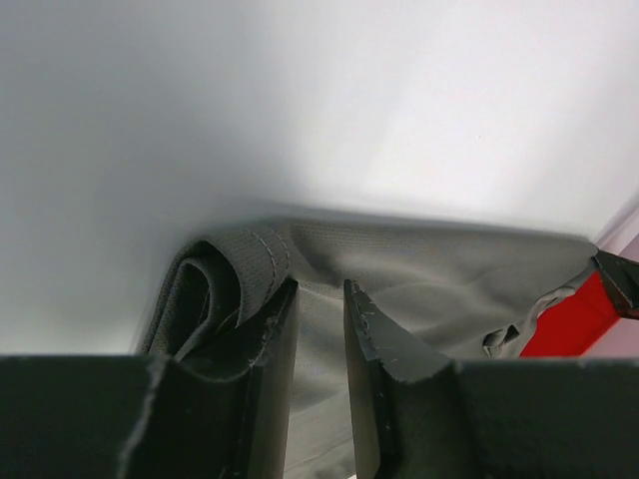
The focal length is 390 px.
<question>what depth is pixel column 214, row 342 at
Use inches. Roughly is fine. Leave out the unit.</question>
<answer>3</answer>
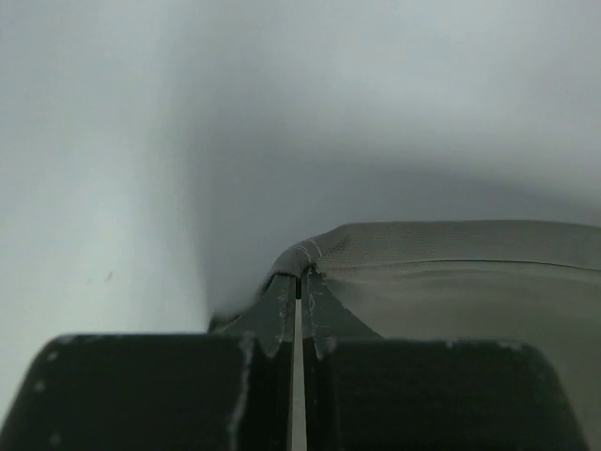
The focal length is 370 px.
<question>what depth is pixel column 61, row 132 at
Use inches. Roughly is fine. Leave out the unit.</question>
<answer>9</answer>
